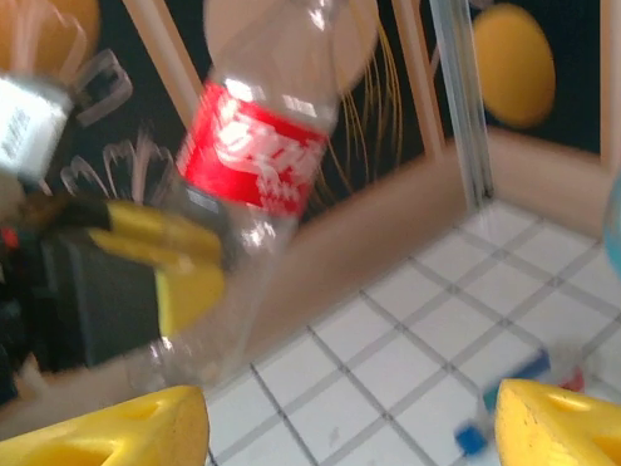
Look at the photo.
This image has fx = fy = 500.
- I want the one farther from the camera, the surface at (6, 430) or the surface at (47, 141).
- the surface at (6, 430)
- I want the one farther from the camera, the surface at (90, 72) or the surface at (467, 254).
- the surface at (467, 254)
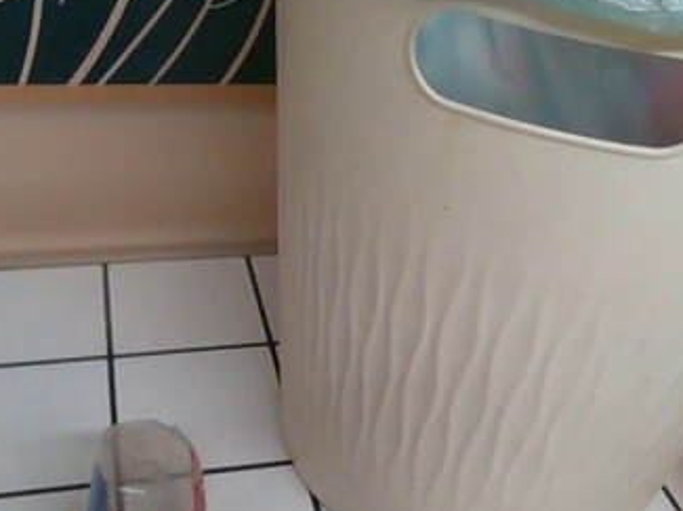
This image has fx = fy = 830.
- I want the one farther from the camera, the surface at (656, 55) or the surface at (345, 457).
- the surface at (345, 457)
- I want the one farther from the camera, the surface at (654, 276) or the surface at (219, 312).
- the surface at (219, 312)
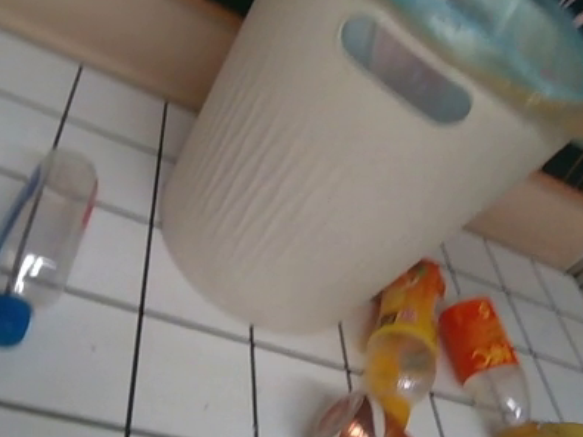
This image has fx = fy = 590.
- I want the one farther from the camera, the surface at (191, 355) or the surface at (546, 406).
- the surface at (546, 406)
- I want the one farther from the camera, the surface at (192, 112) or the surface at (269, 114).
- the surface at (192, 112)
